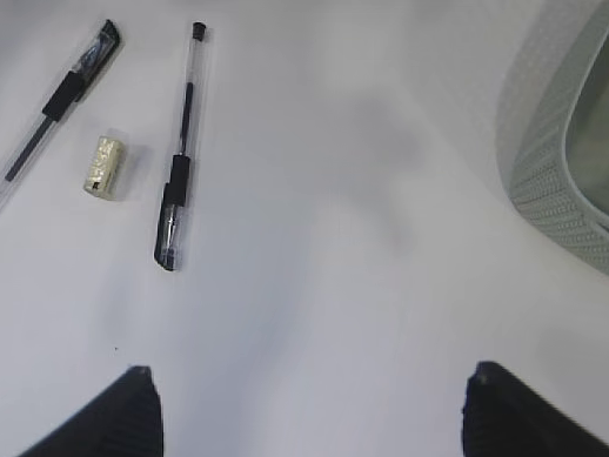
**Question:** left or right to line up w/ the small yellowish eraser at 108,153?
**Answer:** left

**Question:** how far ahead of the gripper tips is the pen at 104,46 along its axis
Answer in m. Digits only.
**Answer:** 0.271

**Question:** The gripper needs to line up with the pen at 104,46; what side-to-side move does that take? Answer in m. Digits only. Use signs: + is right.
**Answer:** -0.118

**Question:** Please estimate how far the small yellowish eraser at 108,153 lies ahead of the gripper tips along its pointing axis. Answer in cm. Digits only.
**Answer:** 22.2

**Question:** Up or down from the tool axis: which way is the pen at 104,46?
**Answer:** up

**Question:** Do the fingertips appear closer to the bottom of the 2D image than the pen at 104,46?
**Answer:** yes

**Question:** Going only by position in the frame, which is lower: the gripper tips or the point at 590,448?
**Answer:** the point at 590,448

